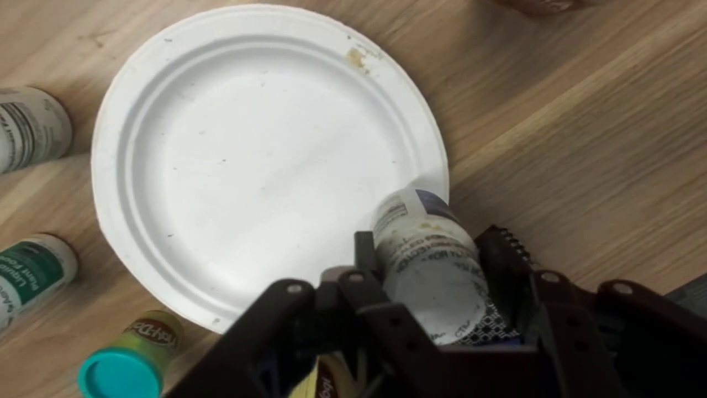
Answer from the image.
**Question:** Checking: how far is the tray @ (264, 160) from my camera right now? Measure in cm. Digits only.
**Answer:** 25.9

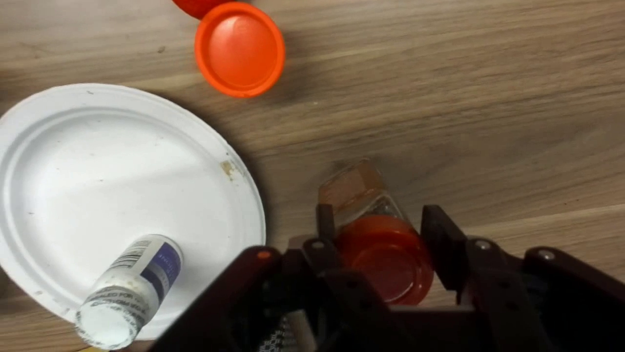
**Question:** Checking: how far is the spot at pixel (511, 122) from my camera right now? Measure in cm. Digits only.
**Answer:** 27.2

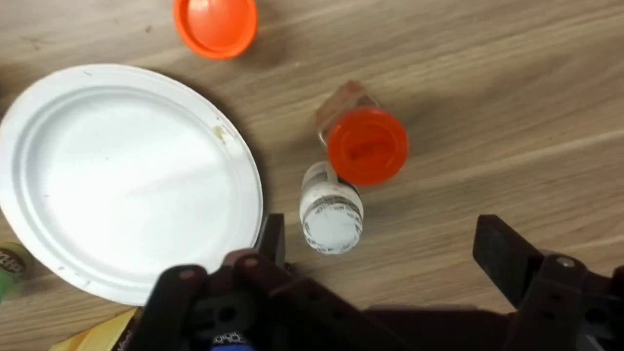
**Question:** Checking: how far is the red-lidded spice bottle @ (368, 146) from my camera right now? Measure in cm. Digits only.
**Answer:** 19.2

